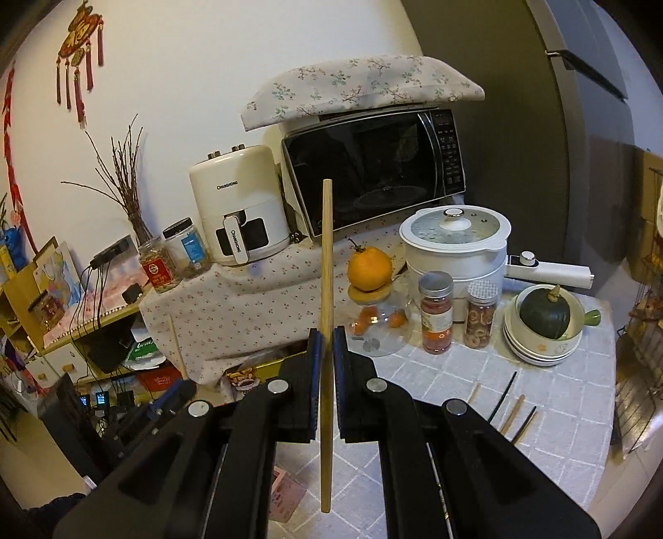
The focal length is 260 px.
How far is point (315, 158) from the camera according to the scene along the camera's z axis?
0.516 metres

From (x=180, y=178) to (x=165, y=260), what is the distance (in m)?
0.328

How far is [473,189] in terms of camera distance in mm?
799

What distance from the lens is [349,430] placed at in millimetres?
66

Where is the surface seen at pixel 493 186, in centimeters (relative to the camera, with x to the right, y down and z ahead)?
(55.7, -29.3, 68.8)

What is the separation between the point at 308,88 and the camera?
0.427 m

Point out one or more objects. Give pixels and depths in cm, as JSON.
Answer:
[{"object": "black microwave", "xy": [373, 170], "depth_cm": 54.9}, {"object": "white lidded pot", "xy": [456, 245], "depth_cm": 39.0}, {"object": "orange", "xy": [370, 268], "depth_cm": 41.7}, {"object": "dark grey fridge", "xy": [518, 125], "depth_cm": 46.7}, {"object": "white air fryer", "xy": [240, 207], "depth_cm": 58.4}, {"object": "counter", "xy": [477, 398], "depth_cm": 31.9}]

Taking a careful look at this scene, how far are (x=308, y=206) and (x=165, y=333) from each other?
1.876 feet

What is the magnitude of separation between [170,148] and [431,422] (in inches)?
38.57

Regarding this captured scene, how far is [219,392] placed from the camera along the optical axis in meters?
0.738

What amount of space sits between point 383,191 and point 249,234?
34.2 centimetres

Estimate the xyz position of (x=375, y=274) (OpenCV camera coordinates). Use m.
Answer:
(0.079, 0.001, 0.417)

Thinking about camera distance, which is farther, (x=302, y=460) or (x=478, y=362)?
(x=478, y=362)

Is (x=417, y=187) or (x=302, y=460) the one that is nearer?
(x=302, y=460)

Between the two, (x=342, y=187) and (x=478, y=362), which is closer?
(x=478, y=362)

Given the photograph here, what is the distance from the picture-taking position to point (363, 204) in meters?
0.584

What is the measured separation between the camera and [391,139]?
0.521 metres

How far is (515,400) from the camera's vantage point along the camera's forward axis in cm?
28.4
